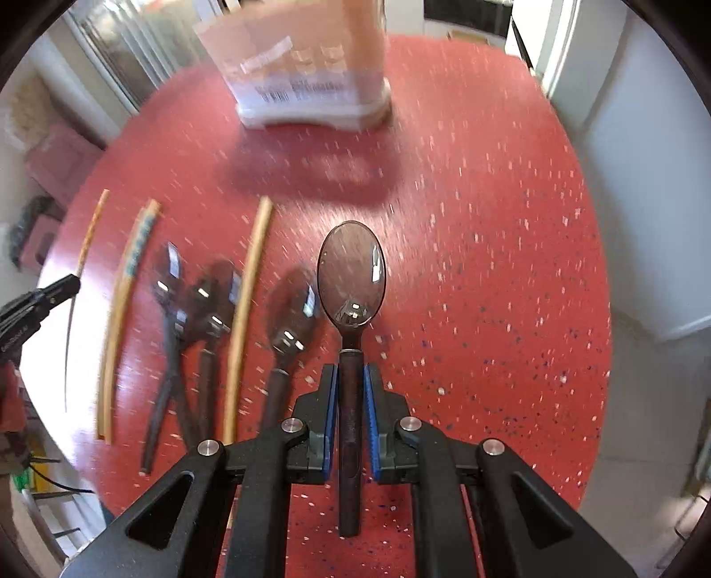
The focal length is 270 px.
Which is further off, the spot at pixel (424, 461) or the spot at pixel (531, 145)?
It would be the spot at pixel (531, 145).
depth of the spot at pixel (388, 378)
I'd estimate 17.4 centimetres.
How far into the scene is the spot at pixel (128, 307), counting from the camera?
Roughly 21.8 centimetres.
Find the real distance, not the image one, between the spot at pixel (424, 461) and the spot at pixel (193, 196).
Somewhere around 30.3 centimetres.
